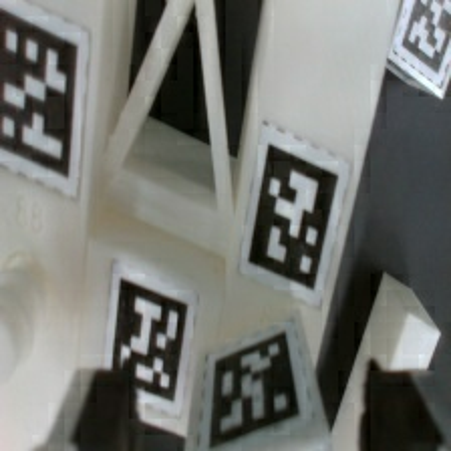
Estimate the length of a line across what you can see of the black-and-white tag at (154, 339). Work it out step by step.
Real size ≈ 2.5 cm
Edges: (107, 334), (189, 344)
Size in pixels = √((189 - 107)² + (344 - 334)²) = 83 px
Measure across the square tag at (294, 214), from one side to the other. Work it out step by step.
Real size ≈ 2.7 cm
Edges: (249, 205), (338, 224)
Size in pixels = √((338 - 249)² + (224 - 205)²) = 91 px
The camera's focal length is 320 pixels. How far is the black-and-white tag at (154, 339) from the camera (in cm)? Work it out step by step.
Distance = focal length × real size / size in pixels = 320 × 2.5 / 83 = 9.6 cm
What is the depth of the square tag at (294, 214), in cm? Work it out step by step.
Distance = focal length × real size / size in pixels = 320 × 2.7 / 91 = 9.5 cm
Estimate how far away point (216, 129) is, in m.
0.098
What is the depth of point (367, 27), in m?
0.085
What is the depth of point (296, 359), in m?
0.082
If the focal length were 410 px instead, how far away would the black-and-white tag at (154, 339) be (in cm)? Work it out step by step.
Distance = focal length × real size / size in pixels = 410 × 2.5 / 83 = 12.3 cm
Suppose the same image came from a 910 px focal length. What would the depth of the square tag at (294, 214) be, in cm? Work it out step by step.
Distance = focal length × real size / size in pixels = 910 × 2.7 / 91 = 27.0 cm
